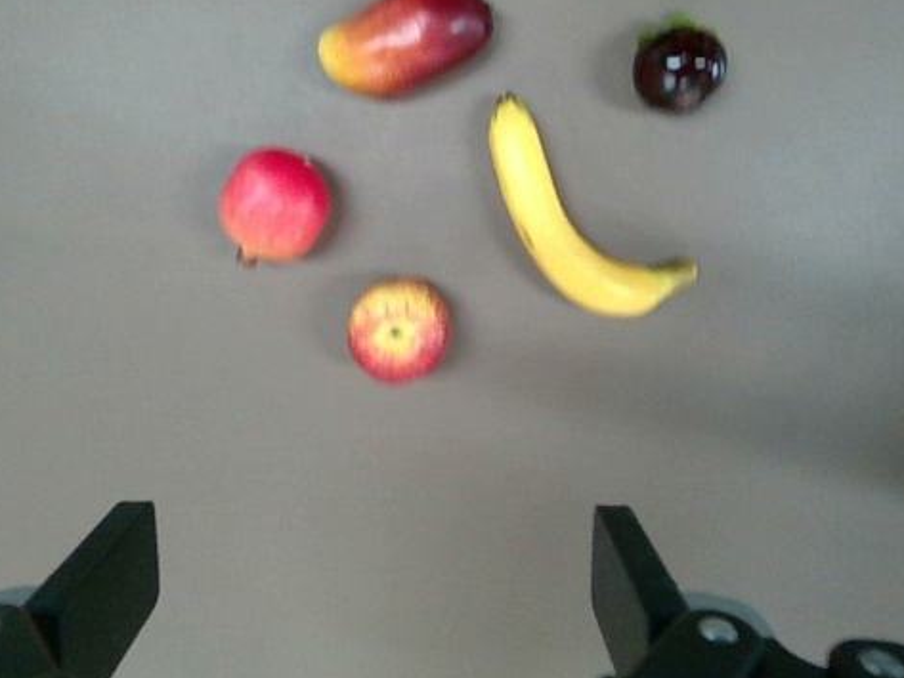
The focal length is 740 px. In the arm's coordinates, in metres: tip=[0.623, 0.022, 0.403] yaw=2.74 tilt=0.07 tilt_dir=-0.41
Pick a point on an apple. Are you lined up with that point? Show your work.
Apple: pixel (400, 323)
Spot straight below the gripper: (441, 307)
Gap right in the image ≈ -0.028 m
Gap up in the image ≈ -0.009 m
Image right, in the arm's axes = (cos(yaw), sin(yaw)) = (cos(2.74), sin(2.74)) = (-0.920, 0.391)
Image up, in the arm's axes = (-sin(yaw), cos(yaw)) = (-0.391, -0.920)
Move = gap right · image right + gap up · image up = -0.028 · (-0.920, 0.391) + (-0.009) · (-0.391, -0.920) = (0.029, -0.003) m
Goal = tip + move = (0.623, 0.022) + (0.029, -0.003) = (0.652, 0.019) m
Distance to move = √(0.029² + (-0.003)²) = 0.029 m
Lined up (within 0.02 m)? 0.029 ≥ 0.02, so no
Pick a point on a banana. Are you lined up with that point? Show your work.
Banana: pixel (599, 283)
Spot straight below the gripper: (441, 307)
Gap right in the image ≈ 0.112 m
Gap up in the image ≈ 0.014 m
Image right, in the arm's axes = (cos(yaw), sin(yaw)) = (cos(2.74), sin(2.74)) = (-0.920, 0.391)
Image up, in the arm's axes = (-sin(yaw), cos(yaw)) = (-0.391, -0.920)
Move = gap right · image right + gap up · image up = 0.112 · (-0.920, 0.391) + 0.014 · (-0.391, -0.920) = (-0.109, 0.031) m
Goal = tip + move = (0.623, 0.022) + (-0.109, 0.031) = (0.514, 0.053) m
Distance to move = √((-0.109)² + 0.031²) = 0.113 m
Lined up (within 0.02 m)? 0.113 ≥ 0.02, so no
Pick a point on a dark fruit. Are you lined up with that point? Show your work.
Dark fruit: pixel (679, 65)
Spot straight below the gripper: (441, 307)
Gap right in the image ≈ 0.161 m
Gap up in the image ≈ 0.160 m
Image right, in the arm's axes = (cos(yaw), sin(yaw)) = (cos(2.74), sin(2.74)) = (-0.920, 0.391)
Image up, in the arm's axes = (-sin(yaw), cos(yaw)) = (-0.391, -0.920)
Move = gap right · image right + gap up · image up = 0.161 · (-0.920, 0.391) + 0.160 · (-0.391, -0.920) = (-0.211, -0.084) m
Goal = tip + move = (0.623, 0.022) + (-0.211, -0.084) = (0.412, -0.062) m
Distance to move = √((-0.211)² + (-0.084)²) = 0.227 m
Lined up (within 0.02 m)? 0.227 ≥ 0.02, so no
